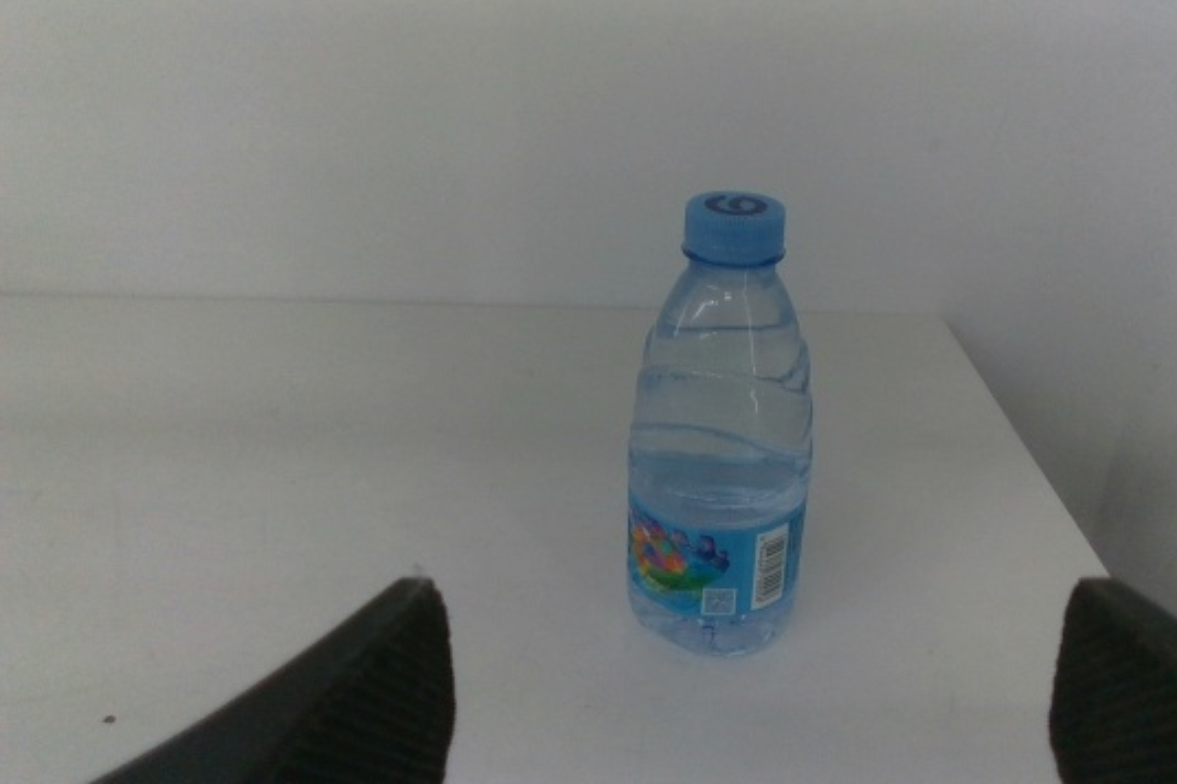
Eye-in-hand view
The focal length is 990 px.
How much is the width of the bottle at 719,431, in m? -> 0.061
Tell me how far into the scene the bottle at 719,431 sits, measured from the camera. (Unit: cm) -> 32.7
